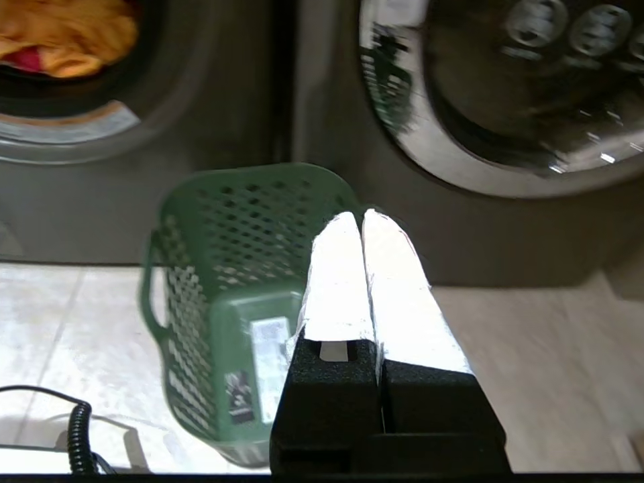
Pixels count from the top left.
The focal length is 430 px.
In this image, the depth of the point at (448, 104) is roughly 56.7 centimeters.
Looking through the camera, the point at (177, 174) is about 69.0 centimeters away.
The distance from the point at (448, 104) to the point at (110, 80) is 47.9 centimeters.
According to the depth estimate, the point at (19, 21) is 64.3 centimeters from the camera.
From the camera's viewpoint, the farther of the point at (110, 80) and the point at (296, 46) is the point at (110, 80).
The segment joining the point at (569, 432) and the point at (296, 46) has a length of 79.1 centimeters.
